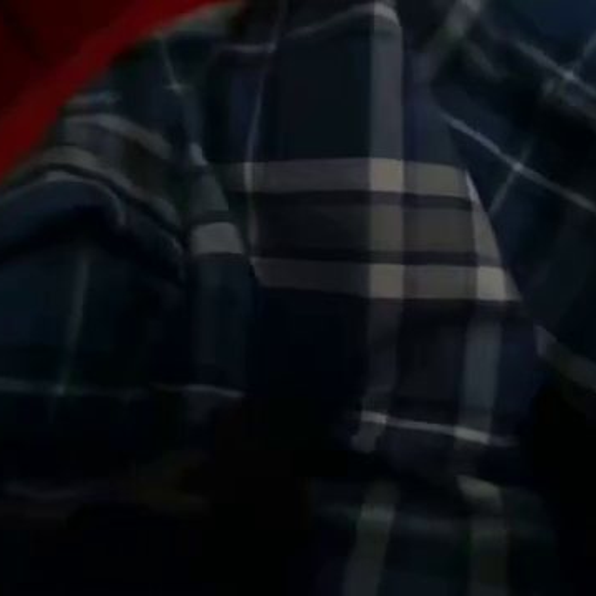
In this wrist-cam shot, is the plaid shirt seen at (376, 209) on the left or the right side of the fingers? left
